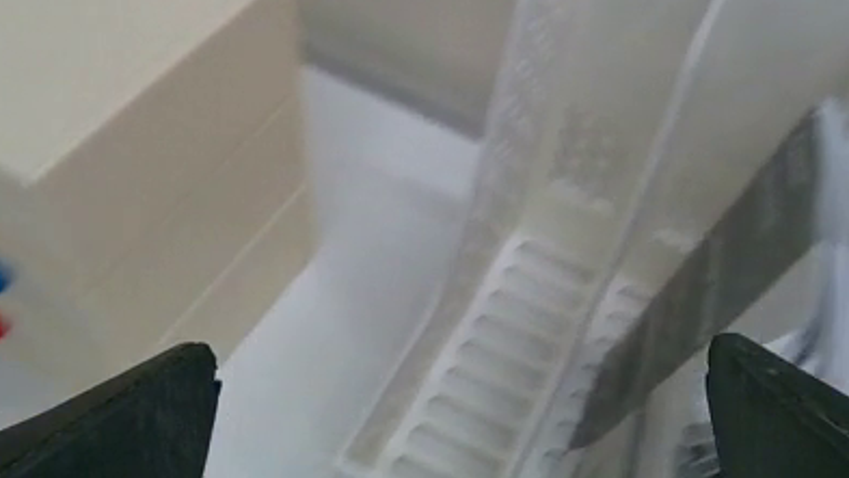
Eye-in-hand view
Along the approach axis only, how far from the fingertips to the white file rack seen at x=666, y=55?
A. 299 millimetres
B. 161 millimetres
A
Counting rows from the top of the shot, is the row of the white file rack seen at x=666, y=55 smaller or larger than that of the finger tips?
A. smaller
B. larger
A
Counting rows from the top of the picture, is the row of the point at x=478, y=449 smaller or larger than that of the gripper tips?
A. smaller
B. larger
B
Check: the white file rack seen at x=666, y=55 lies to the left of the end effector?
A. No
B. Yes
A
